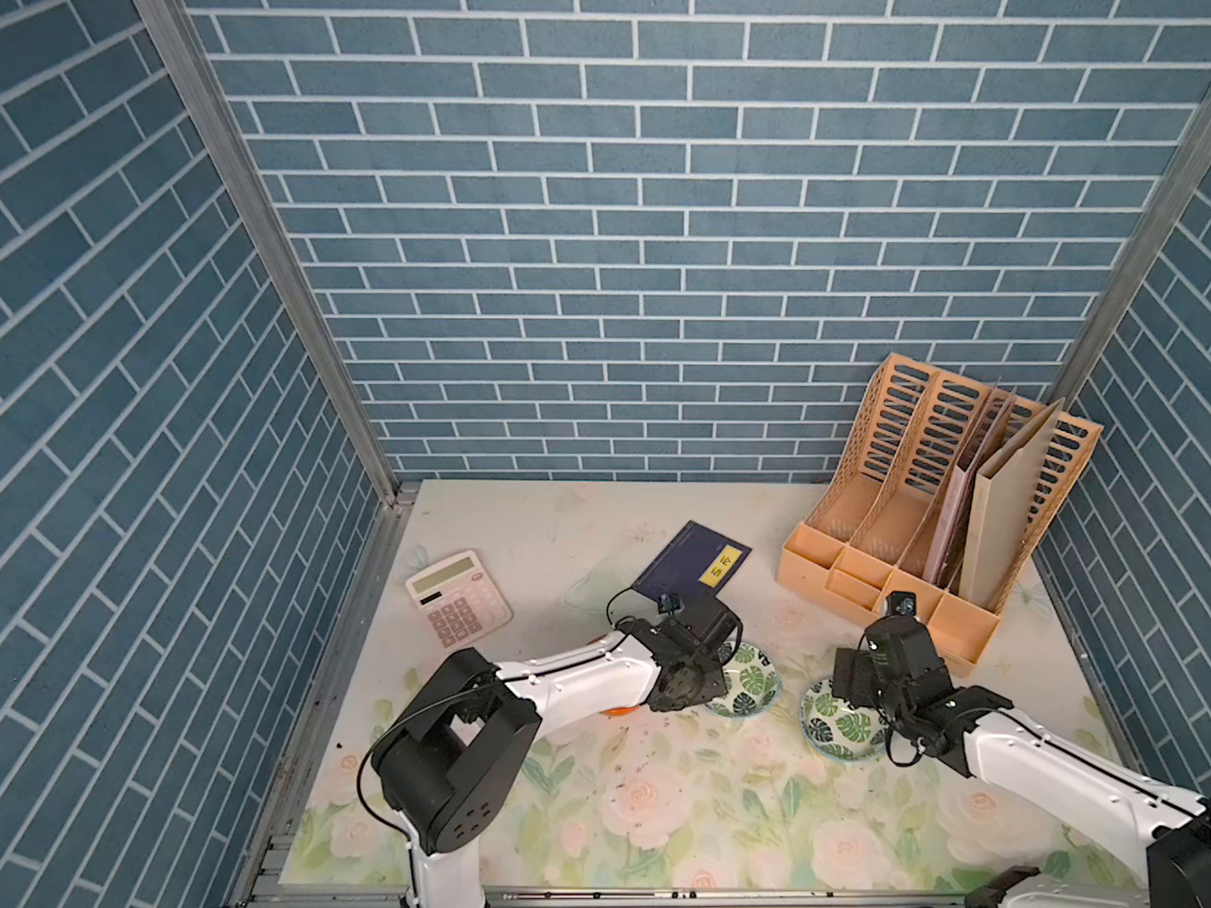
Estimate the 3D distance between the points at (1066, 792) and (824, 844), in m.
0.39
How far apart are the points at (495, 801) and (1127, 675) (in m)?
0.94
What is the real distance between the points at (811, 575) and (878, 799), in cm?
33.2
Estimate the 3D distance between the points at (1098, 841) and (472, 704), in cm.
50.0
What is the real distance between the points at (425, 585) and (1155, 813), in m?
0.95
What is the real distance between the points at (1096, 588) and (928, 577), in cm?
29.7
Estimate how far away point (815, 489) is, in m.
1.24
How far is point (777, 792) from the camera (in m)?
0.87
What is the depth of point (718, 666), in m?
0.84
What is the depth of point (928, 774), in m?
0.89
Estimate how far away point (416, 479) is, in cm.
125.4
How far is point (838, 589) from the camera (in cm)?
102.8
